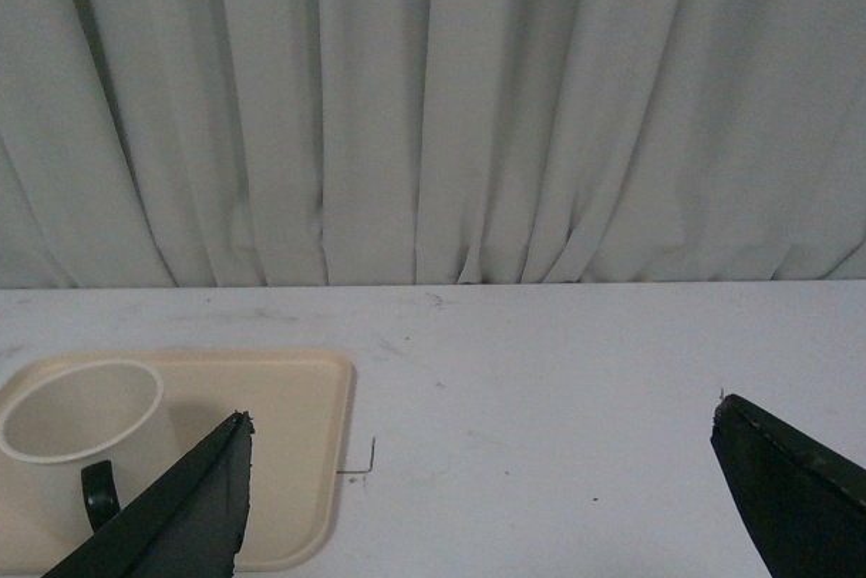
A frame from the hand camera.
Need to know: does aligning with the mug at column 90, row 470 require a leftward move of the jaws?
yes
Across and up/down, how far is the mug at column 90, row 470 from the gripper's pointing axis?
0.195 meters to the left / 0.183 meters down
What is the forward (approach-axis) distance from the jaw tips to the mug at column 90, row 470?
roughly 0.151 meters
